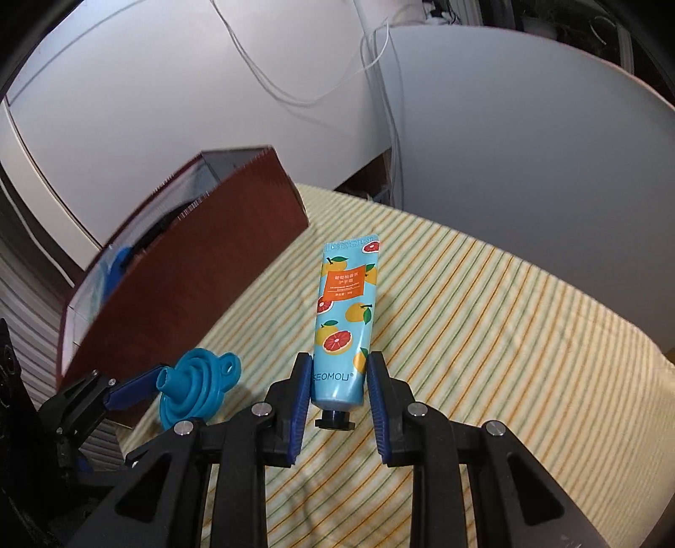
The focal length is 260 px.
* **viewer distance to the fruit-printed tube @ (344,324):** 10.7 centimeters
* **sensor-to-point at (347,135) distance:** 47.5 centimeters
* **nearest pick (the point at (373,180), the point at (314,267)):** the point at (314,267)
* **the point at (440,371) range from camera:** 15.4 centimeters
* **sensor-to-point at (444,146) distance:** 48.1 centimeters
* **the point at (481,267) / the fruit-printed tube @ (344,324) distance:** 14.4 centimeters
